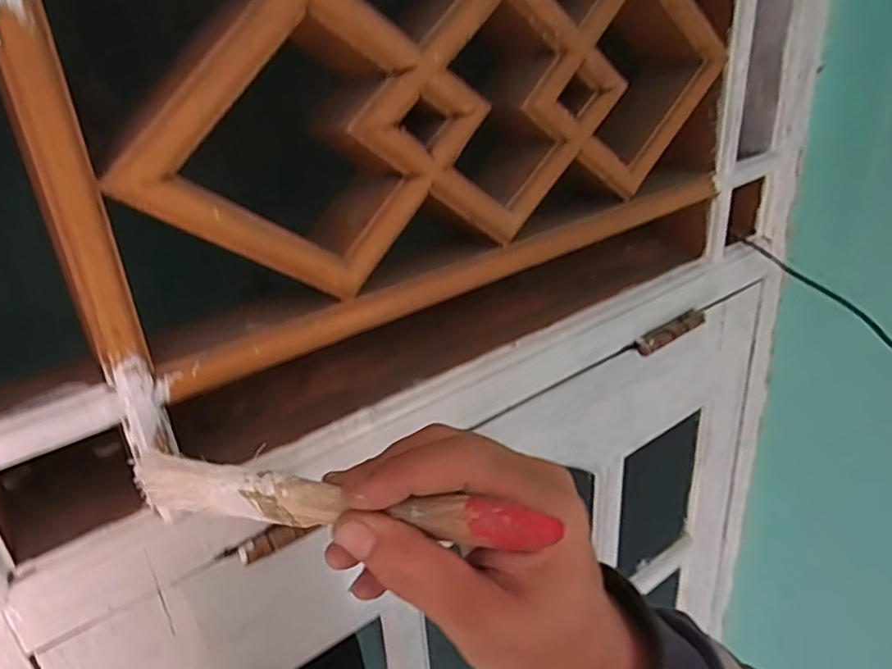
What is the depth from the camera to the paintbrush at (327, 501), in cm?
22.9
